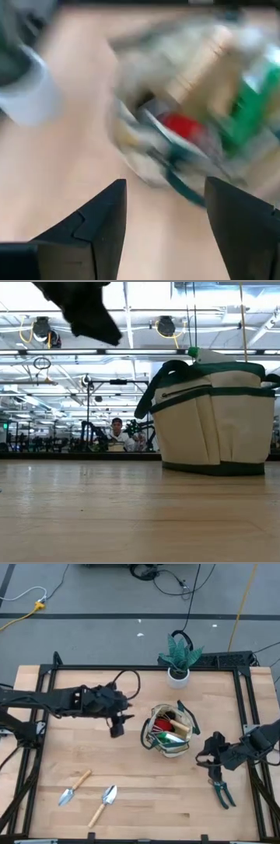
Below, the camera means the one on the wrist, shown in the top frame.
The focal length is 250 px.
Is the wooden handle at column 201, row 66 right of the gripper or left of it? Answer in JSON.
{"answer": "right"}

how far forward must the claw go to be level with the wooden handle at column 201, row 66
Use cm. Answer in JSON.
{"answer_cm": 18.4}

Up-down offset from the TCP line to the wooden handle at column 201, row 66, per the wrist camera, in cm? Answer in JSON. Count up as positive.
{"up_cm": 4.0}

